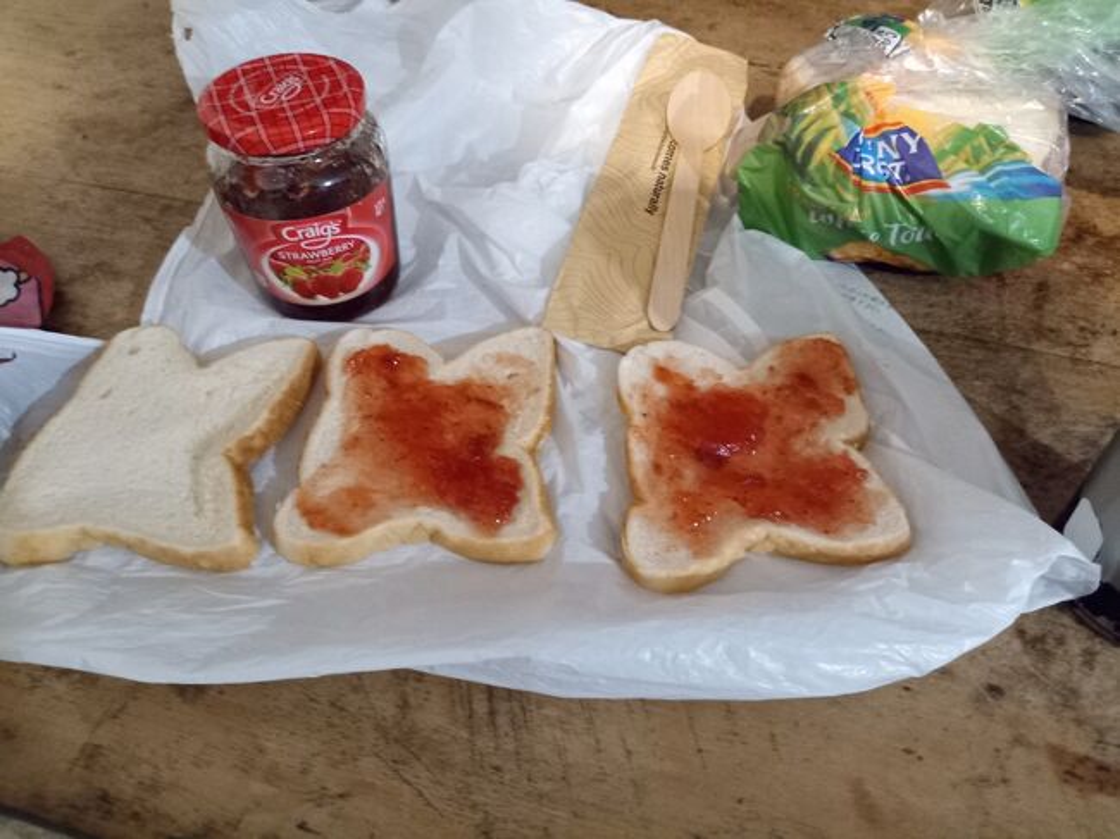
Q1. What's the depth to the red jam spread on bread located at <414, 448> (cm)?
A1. About 55.2 centimetres

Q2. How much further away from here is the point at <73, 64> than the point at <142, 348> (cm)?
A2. About 16.1 centimetres

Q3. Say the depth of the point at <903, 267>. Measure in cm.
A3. About 62.6 centimetres

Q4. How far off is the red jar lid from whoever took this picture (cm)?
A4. About 54.3 centimetres

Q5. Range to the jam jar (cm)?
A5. About 57.1 centimetres

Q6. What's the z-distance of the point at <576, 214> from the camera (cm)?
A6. About 65.2 centimetres

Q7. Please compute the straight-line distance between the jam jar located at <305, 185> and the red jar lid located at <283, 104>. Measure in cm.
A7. About 3.9 centimetres

